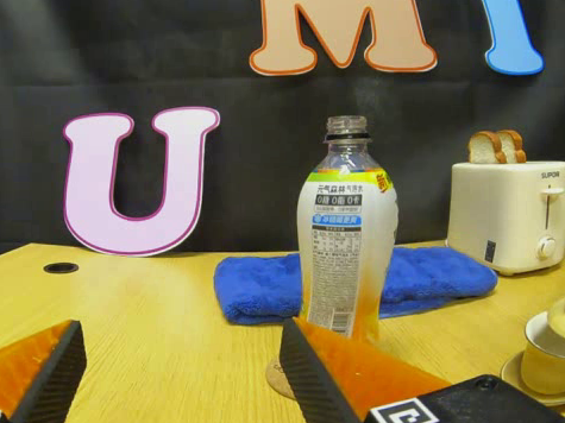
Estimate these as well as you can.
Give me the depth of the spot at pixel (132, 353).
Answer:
27.9 centimeters
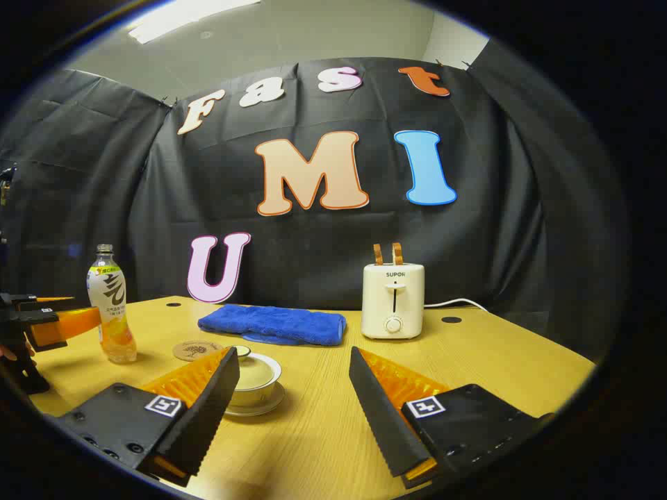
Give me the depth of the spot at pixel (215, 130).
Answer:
77.0 centimeters
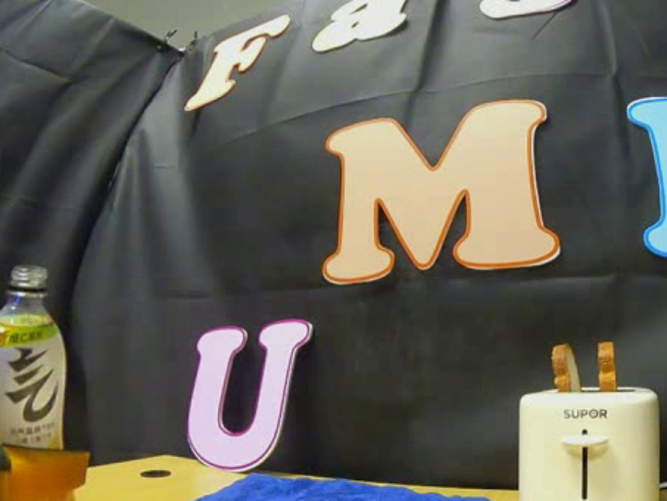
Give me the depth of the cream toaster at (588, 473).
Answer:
29.5 centimeters
